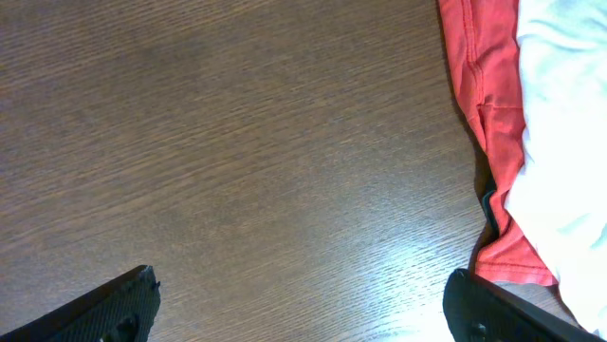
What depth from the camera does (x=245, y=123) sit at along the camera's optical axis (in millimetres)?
216

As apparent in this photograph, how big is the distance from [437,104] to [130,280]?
226mm

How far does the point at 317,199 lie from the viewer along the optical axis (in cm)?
22.8

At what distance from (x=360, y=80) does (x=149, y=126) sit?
15.1 centimetres

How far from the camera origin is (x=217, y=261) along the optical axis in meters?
0.224

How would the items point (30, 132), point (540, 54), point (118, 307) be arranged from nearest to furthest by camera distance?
point (118, 307), point (30, 132), point (540, 54)

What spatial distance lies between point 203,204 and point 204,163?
29mm

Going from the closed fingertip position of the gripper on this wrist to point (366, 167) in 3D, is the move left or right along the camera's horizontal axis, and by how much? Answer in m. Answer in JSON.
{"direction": "right", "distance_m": 0.049}

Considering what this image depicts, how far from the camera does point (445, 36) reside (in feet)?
0.737

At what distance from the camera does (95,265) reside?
0.701 feet

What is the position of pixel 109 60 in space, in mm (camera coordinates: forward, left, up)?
(201, 126, 72)

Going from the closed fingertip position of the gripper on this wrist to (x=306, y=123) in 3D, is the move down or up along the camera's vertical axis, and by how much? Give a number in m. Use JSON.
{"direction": "up", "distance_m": 0.068}

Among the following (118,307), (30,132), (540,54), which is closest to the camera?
(118,307)

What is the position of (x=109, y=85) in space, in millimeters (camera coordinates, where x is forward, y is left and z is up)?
(203, 127, 56)

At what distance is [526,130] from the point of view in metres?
0.228

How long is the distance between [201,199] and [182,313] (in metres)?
0.087

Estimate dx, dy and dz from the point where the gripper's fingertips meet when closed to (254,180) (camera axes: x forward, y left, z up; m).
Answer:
(0.126, 0.033, 0.028)

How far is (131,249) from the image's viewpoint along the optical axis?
0.215 meters

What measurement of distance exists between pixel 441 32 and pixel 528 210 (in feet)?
0.492

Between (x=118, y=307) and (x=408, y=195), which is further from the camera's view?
(x=408, y=195)

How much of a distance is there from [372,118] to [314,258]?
0.113 metres

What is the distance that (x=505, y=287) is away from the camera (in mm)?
255

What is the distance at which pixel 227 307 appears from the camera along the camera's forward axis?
0.748 ft

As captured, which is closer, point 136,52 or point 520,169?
point 136,52

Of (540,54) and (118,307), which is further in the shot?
(540,54)

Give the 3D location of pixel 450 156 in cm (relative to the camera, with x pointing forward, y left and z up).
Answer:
(23.7, -11.6, 1.0)

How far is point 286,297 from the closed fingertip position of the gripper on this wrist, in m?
0.152
